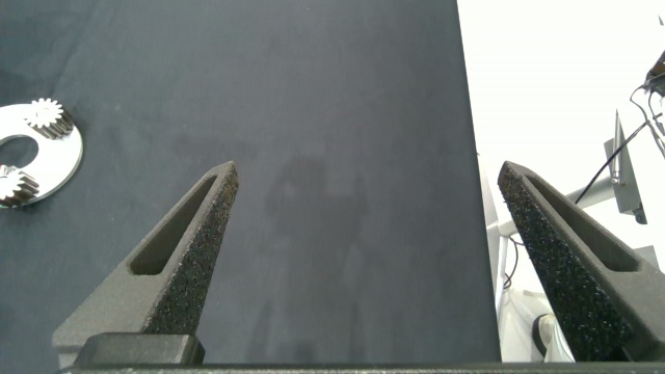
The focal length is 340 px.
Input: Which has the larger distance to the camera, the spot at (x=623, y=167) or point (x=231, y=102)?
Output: That's the spot at (x=623, y=167).
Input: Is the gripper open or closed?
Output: The gripper is open, with its two fingers wide apart.
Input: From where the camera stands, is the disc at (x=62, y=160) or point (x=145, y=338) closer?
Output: The closer one is point (x=145, y=338).
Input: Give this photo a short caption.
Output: Gripper over a dark tabletop with gears at the left
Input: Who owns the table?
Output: The photo doesn't show who owns the table, so I can't tell.
